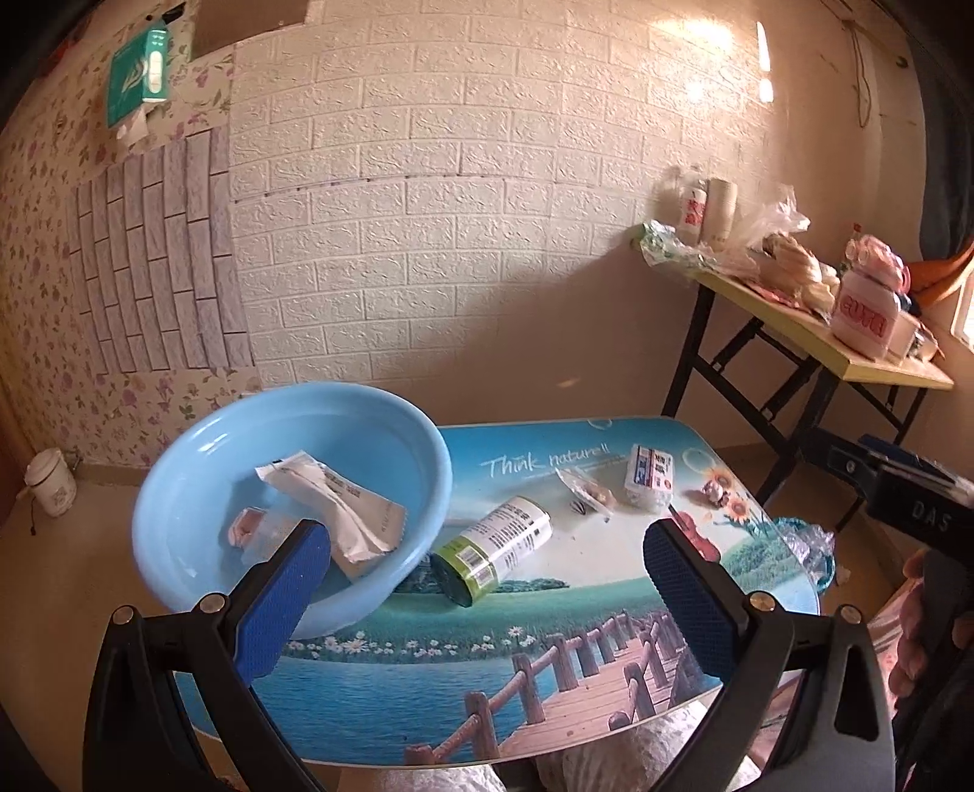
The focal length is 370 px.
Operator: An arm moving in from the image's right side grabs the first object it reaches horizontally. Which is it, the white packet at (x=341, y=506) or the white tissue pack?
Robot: The white tissue pack.
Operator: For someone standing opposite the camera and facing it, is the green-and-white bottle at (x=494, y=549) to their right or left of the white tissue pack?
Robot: Right.
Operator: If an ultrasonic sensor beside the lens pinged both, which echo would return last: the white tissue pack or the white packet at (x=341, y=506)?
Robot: The white tissue pack.
